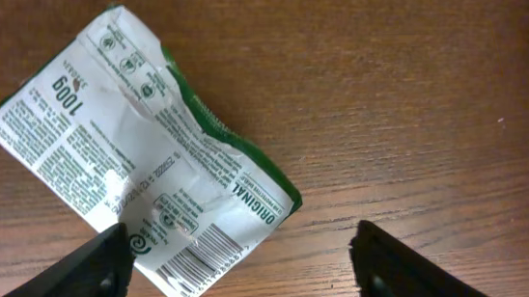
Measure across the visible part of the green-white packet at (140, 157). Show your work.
True span ≈ 8.2 cm
Edge pixels: (50, 61), (237, 262)
Apparent span = √((237 − 50)² + (262 − 61)²) = 275 px
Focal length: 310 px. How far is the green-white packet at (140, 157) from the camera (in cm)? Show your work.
Distance = focal length × true span ÷ apparent span = 310 × 8.2 ÷ 275 = 9.2 cm
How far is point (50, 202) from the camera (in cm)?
11.9
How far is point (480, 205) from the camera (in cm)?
14.7
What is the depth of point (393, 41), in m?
0.14
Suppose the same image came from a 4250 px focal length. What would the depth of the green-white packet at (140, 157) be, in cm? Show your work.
Distance = focal length × true span ÷ apparent span = 4250 × 8.2 ÷ 275 = 126.7 cm
